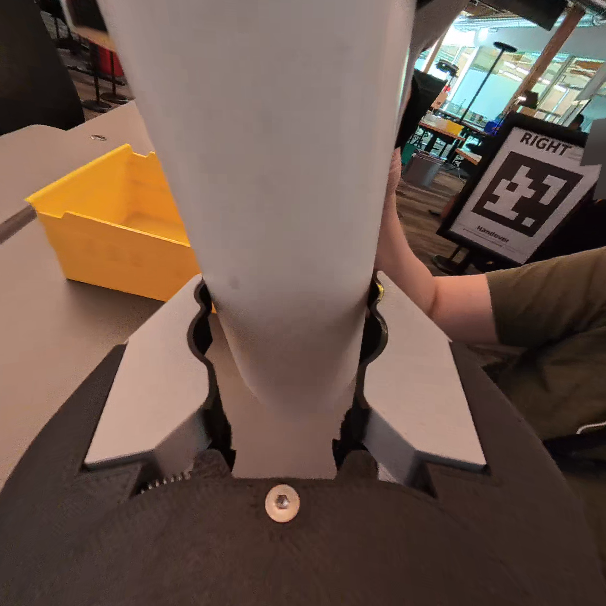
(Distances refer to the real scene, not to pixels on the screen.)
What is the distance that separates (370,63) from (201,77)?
0.114 feet

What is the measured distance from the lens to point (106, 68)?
3.268 metres

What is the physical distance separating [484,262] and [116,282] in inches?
41.36

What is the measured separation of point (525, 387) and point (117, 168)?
0.628 meters

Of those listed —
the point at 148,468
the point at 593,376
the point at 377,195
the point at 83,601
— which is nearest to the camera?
the point at 83,601

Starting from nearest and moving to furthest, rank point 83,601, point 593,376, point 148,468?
point 83,601, point 148,468, point 593,376

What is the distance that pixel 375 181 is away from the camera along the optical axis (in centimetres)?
8.2

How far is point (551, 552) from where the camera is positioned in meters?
0.050

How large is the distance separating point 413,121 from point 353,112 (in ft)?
7.814

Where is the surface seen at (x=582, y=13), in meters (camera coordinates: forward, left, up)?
(4.729, -4.384, 4.570)

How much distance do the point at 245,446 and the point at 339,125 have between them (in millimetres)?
276

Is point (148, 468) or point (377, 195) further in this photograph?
point (377, 195)

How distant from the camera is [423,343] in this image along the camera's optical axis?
9.0 cm

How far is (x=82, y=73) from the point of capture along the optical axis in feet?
10.533

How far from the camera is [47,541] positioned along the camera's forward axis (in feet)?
0.158

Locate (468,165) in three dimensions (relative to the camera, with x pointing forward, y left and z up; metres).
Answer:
(4.142, -2.289, 1.920)

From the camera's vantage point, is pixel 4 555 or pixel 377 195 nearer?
pixel 4 555

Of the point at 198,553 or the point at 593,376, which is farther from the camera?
the point at 593,376

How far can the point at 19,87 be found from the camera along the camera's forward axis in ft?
2.253

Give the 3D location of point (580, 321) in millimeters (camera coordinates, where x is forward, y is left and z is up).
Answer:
(349, -315, -20)

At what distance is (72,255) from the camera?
0.310 meters

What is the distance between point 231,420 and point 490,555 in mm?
269

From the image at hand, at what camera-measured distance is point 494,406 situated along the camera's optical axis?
0.072 meters
